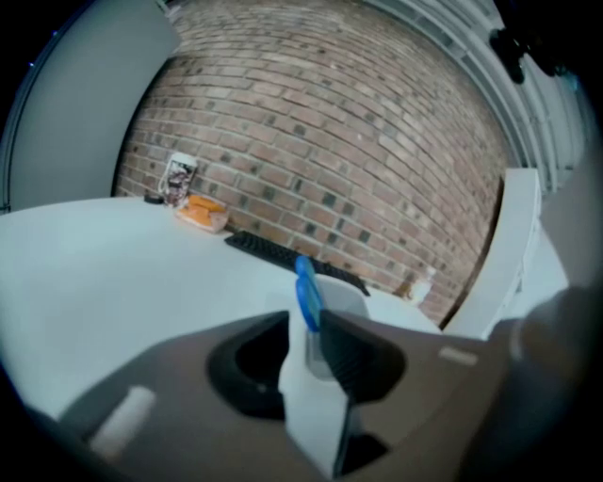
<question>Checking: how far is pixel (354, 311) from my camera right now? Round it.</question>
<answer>18 centimeters</answer>
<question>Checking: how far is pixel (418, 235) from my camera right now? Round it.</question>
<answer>50 centimeters</answer>
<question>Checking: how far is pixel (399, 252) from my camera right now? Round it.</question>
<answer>52 centimeters</answer>
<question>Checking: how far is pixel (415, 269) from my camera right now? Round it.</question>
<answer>54 centimeters</answer>
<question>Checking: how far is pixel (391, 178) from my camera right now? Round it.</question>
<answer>44 centimeters</answer>
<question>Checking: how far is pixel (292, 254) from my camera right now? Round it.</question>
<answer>43 centimeters</answer>
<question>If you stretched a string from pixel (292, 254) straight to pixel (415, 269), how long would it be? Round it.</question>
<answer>57 centimeters</answer>
